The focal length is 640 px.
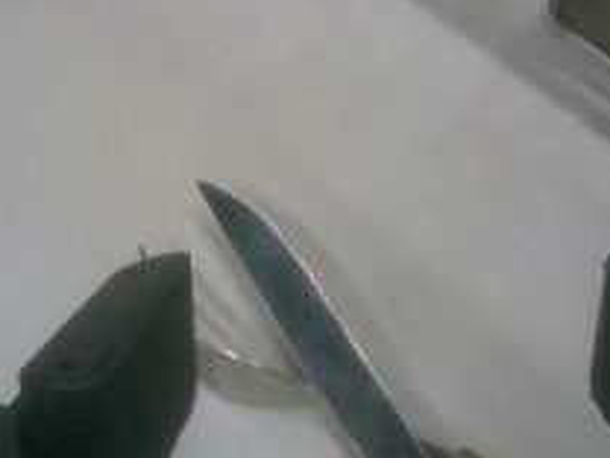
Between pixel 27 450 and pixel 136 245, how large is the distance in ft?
0.468

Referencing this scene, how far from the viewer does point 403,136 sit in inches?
8.15

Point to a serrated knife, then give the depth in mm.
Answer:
(303, 309), 171 mm

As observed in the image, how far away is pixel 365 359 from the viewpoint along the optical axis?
0.540ft

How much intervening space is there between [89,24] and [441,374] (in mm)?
185

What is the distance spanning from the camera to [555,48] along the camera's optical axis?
0.212 metres

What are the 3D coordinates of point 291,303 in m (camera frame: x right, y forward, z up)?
(-0.003, 0.172, -0.020)

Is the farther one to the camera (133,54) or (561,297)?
(133,54)

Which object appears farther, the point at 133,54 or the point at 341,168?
the point at 133,54

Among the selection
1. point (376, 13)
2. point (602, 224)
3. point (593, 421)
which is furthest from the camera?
point (376, 13)

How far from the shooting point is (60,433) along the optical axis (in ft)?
0.217

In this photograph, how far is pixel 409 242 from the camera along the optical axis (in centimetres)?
19.1

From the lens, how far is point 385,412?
0.157 m

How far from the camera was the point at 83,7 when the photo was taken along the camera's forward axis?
0.837 ft

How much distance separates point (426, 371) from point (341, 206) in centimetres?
5.7

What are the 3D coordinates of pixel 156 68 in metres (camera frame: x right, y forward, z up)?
(-0.053, 0.236, 0.058)

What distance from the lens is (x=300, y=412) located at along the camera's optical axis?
0.575 ft

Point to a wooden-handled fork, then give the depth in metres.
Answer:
(247, 371), 0.182 metres

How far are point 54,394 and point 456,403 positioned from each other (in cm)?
12.6
